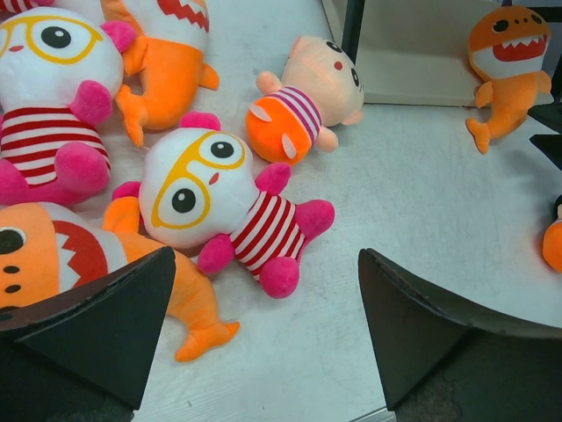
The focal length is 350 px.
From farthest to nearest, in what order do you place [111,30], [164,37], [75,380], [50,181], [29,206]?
[164,37] → [111,30] → [50,181] → [29,206] → [75,380]

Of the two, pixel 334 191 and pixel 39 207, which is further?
pixel 334 191

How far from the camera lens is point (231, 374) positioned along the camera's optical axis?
0.338 meters

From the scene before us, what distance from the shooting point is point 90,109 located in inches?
11.37

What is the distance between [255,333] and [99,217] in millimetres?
196

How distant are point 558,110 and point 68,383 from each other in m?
0.638

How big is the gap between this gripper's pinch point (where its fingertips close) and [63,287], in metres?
0.174

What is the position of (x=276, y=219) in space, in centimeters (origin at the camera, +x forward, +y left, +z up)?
(33.7, 0.3, -0.4)

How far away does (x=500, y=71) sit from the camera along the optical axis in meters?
0.552

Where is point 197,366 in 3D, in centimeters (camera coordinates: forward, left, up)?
(33.0, 7.9, -14.5)

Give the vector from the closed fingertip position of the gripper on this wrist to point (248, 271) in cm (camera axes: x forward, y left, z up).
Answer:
(22.8, 2.8, -4.4)

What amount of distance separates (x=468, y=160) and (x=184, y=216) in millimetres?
477

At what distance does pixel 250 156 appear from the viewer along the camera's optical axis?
34.6 cm

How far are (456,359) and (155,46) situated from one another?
1.276 ft

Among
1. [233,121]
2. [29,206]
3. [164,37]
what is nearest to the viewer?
[29,206]

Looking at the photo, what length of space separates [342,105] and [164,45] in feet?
0.670

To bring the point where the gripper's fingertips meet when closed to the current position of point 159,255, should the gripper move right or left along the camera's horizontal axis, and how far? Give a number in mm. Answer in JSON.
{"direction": "left", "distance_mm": 41}

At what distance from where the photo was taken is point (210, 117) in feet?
1.170

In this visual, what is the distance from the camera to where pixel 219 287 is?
0.361 m

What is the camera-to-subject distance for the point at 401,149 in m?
0.515

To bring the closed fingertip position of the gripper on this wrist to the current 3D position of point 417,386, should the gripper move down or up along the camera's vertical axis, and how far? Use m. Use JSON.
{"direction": "down", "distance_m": 0.026}

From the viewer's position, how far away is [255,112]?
0.364 m

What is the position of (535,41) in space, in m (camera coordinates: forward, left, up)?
(0.519, -0.389, 0.263)

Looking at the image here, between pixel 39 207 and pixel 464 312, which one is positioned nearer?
pixel 464 312

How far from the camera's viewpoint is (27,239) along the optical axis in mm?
235

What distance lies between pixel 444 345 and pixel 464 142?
589 millimetres

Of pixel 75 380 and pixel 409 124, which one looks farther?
pixel 409 124
